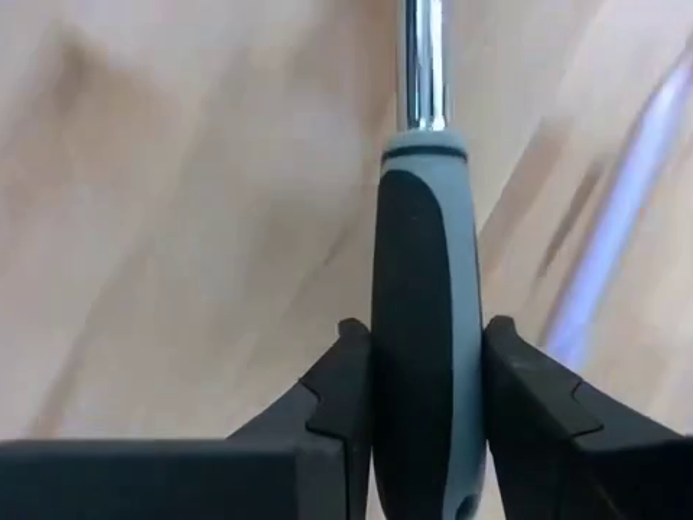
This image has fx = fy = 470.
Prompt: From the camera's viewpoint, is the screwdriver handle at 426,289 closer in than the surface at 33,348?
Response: Yes.

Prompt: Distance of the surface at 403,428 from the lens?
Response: 0.085 meters.

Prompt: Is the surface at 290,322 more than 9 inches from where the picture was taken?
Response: No.

